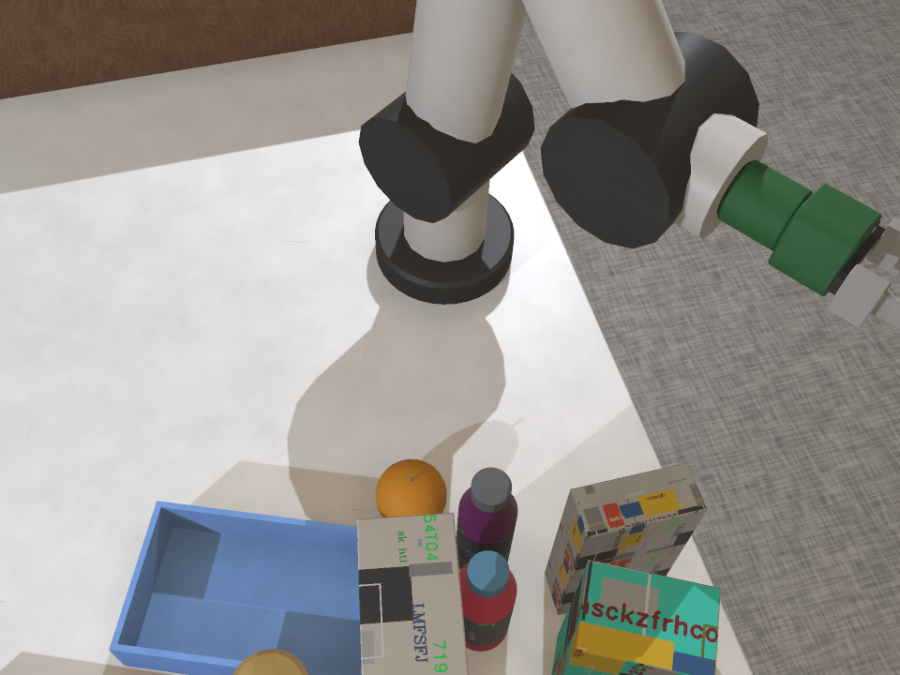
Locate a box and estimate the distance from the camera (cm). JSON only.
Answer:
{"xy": [624, 527], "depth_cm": 63.9}

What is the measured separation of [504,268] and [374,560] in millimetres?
486

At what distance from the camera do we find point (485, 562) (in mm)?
674

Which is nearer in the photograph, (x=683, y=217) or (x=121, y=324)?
(x=683, y=217)

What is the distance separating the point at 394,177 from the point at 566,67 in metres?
0.247

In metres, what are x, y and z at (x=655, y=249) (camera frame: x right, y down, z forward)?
(0.385, -0.164, 1.766)

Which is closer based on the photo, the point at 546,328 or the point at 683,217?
the point at 683,217

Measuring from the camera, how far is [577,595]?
0.656 m

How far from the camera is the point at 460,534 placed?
2.422 feet

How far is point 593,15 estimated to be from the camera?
1.967ft

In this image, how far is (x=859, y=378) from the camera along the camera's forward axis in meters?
1.619

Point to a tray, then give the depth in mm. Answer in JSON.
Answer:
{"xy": [241, 592], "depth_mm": 777}

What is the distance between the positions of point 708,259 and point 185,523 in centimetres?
122.8

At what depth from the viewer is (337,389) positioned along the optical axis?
2.919 ft

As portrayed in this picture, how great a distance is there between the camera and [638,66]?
0.616 meters

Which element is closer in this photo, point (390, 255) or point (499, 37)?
point (499, 37)

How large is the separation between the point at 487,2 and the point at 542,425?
385 millimetres

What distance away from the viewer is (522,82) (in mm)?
2011

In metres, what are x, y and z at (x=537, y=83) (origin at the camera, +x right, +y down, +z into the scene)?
(0.186, -0.540, 2.009)
